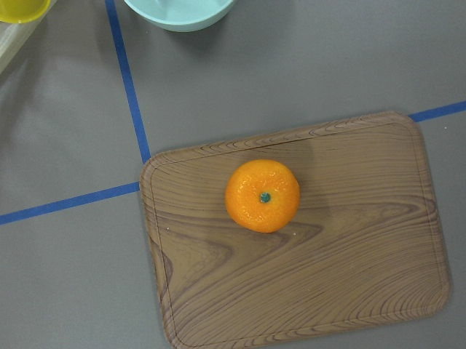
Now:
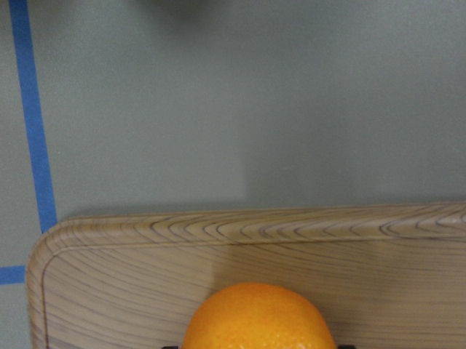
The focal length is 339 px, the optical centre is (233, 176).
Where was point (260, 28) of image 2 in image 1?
[240, 51]
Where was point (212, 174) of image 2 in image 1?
[227, 121]
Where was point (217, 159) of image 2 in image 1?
[228, 114]
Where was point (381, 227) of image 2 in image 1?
[309, 132]
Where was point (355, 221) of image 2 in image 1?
[297, 132]
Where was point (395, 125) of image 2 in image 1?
[310, 87]
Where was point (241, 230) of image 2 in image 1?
[244, 143]
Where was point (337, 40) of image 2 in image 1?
[277, 52]
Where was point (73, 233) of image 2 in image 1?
[163, 156]
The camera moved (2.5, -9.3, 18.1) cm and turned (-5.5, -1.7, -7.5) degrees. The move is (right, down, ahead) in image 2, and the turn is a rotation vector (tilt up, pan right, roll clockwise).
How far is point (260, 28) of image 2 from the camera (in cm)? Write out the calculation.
Match in image 1: (240, 51)
Lens distortion: small
Corrected for the turn = (240, 51) rotated by (5.5, 1.7, 7.5) degrees = (270, 15)
Shift in y = 15 − 28 = -13 px
Pixels from centre = 15 − 176 = -161 px
Depth = (focal length × move down − pixels from centre × move ahead) / shift = (339 × (-9.3) − (-161) × 18.1) / (-13) = (-3152.7 − (-2914.1)) / (-13) = -238.6 / (-13) = 18.4 cm
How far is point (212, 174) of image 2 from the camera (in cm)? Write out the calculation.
Match in image 1: (227, 121)
Lens distortion: small
Corrected for the turn = (227, 121) rotated by (5.5, 1.7, 7.5) degrees = (247, 87)
Shift in y = 87 − 174 = -87 px
Pixels from centre = 87 − 176 = -89 px
Depth = (focal length × move down − pixels from centre × move ahead) / shift = (339 × (-9.3) − (-89) × 18.1) / (-87) = (-3152.7 − (-1610.9)) / (-87) = -1541.8 / (-87) = 17.7 cm
